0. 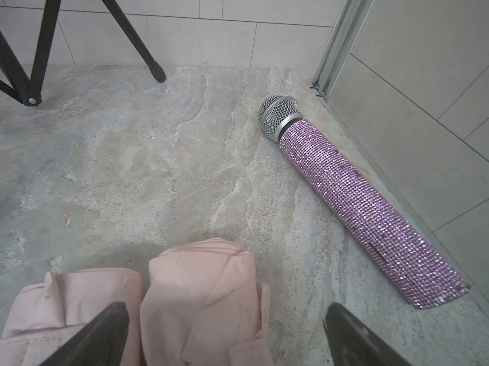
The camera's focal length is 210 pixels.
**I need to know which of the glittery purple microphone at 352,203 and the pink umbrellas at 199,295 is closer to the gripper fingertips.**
pink umbrellas

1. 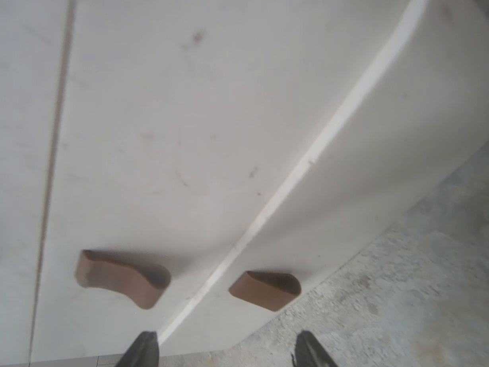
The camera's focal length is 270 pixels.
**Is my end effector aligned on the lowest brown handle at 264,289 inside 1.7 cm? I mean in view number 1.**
no

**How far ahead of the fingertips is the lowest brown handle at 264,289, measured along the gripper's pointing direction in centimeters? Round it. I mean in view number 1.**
5

